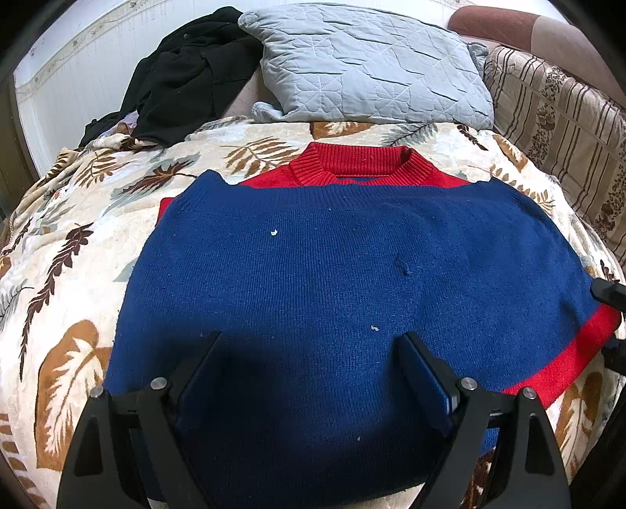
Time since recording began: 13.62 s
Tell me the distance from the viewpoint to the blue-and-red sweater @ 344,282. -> 123 mm from the camera.
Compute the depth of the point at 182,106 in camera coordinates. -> Maybe 347 mm.
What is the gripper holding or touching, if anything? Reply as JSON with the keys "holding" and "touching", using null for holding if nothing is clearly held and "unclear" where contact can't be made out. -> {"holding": null, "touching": "unclear"}
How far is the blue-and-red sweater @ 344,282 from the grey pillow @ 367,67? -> About 425 mm.
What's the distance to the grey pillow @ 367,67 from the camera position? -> Somewhere near 311 mm.
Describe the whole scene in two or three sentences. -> A blue and red knitted garment is spread out on a bed covered with leaf-patterned fabric. Behind it are a pale quilted pillow, a heap of black cloth and some striped and brownish cushions or upholstery. Two black gripper parts reach in from the bottom of the view.
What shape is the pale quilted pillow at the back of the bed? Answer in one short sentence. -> It is roughly rectangular with soft, rounded edges.
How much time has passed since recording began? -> 13.62 s
